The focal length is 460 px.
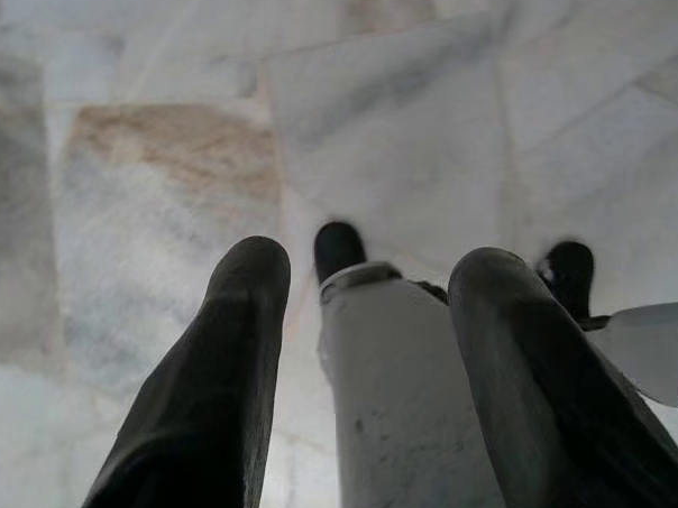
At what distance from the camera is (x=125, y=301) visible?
2.081ft

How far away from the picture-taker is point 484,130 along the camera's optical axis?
62.4 cm

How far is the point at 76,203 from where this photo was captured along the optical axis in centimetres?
62.1

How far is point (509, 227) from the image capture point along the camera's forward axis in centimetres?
64.1

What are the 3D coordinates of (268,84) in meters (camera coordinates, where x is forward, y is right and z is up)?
(0.608, -0.093, 0.225)

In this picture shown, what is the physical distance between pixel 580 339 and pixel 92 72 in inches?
27.33

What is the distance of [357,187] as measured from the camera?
0.63m

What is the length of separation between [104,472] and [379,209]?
1.928ft

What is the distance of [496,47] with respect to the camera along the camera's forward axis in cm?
61.2

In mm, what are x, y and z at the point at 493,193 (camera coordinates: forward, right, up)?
(635, 213, 84)

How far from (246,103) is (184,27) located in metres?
0.13

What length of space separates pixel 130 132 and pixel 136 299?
0.744ft

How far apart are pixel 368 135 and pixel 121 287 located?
397 mm

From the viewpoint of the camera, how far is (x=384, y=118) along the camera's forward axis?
2.026ft

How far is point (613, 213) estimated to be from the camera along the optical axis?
2.101ft

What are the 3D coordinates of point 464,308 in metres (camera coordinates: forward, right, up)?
(0.097, 0.026, -0.012)

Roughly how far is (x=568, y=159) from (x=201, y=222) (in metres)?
0.51

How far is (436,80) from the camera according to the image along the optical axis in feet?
2.02
